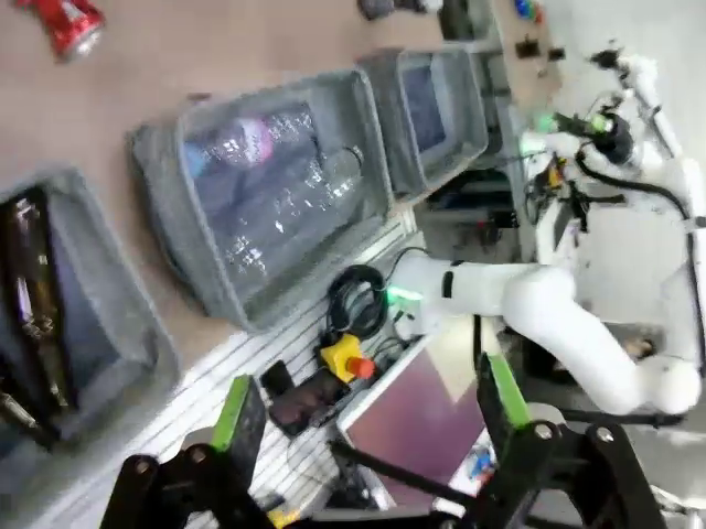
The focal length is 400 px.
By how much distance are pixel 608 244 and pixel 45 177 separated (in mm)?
3400

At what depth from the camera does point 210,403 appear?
592 millimetres

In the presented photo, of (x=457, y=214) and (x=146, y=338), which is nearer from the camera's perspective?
(x=146, y=338)

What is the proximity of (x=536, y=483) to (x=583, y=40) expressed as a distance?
329.6 cm

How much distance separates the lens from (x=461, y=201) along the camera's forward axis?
7.105 ft

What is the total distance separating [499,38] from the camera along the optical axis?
1.369 meters

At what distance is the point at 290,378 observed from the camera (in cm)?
71.2

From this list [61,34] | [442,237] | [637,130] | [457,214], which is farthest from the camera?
[442,237]

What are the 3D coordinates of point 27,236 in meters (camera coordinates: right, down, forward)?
(-0.253, -0.026, 0.235)

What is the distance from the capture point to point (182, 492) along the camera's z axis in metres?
0.088

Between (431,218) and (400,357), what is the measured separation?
137.5 cm

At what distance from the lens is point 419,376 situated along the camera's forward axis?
0.928 meters

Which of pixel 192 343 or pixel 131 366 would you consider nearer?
pixel 131 366

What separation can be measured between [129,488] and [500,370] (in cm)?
11.9

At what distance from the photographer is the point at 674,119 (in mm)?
2133

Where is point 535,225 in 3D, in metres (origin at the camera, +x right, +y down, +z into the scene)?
(0.874, -0.217, 1.783)

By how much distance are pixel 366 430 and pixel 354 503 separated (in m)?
0.170

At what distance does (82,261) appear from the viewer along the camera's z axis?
0.307 meters

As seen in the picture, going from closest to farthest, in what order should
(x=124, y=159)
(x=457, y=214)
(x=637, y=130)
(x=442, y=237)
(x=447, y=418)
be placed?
(x=124, y=159) → (x=637, y=130) → (x=447, y=418) → (x=457, y=214) → (x=442, y=237)

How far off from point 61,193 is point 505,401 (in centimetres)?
35.9

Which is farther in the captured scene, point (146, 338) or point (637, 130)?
point (637, 130)

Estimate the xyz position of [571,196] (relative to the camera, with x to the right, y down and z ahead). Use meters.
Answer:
(1.382, -0.468, 2.250)

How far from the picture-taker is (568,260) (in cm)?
224.8
